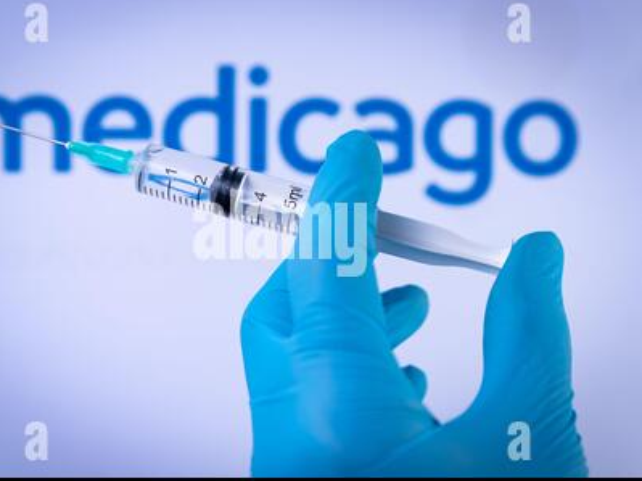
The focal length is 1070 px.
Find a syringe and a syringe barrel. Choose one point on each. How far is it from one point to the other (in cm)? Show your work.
Syringe: pixel (264, 201), depth ≈ 31.0 cm
Syringe barrel: pixel (221, 187), depth ≈ 31.1 cm
Difference in the image plane ≈ 1.3 cm
Depth difference = 31.1 - 31.0 = 0.1 cm
Total distance = √(difference in the image plane² + depth difference²) = √(1.3² + 0.1²) = 1.3 cm
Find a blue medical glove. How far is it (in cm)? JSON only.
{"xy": [377, 396], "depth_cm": 27.7}
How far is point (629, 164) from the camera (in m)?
0.385
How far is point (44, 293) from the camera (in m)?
0.374
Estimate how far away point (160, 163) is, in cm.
31.3
